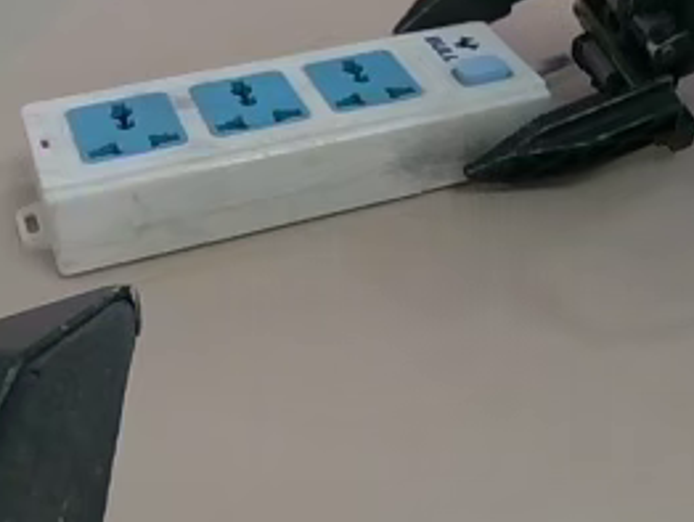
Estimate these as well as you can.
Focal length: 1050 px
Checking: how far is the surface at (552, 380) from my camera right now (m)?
0.293 m
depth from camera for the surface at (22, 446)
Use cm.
7.5 cm
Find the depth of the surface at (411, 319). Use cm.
31.2 cm
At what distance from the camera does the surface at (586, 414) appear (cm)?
28.3 cm
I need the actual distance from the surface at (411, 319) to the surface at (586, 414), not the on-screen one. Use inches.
2.3 in
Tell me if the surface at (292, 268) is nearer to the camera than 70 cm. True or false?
true
